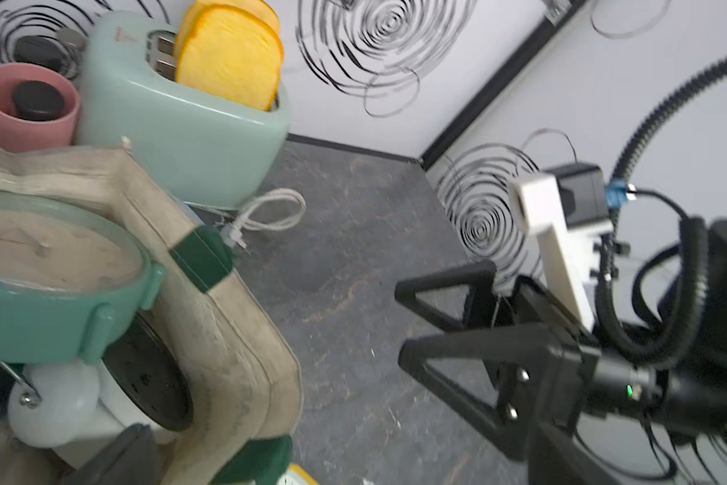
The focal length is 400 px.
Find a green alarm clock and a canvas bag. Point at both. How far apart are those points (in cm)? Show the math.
Green alarm clock: pixel (20, 279), depth ≈ 21.1 cm
Canvas bag: pixel (240, 369), depth ≈ 31.2 cm
Offset across the image ≈ 12.2 cm
Depth offset = 31.2 − 21.1 = 10.1 cm
Total distance = √(offset across the image² + depth offset²) = √(12.2² + 10.1²) = 15.8 cm
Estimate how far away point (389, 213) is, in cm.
77.7
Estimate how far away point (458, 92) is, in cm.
86.9
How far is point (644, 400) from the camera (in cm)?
23.2
